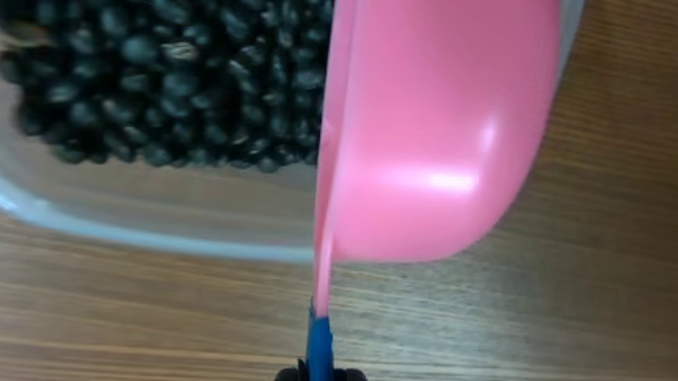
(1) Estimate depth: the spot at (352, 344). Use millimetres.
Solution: 260 millimetres
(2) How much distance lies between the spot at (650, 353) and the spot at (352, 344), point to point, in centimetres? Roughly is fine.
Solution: 19 centimetres
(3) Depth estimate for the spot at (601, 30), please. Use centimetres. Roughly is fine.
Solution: 22 centimetres
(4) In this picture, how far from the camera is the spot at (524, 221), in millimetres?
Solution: 249 millimetres
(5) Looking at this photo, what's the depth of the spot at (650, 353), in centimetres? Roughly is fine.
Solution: 30 centimetres
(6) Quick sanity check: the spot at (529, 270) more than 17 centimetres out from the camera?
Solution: Yes
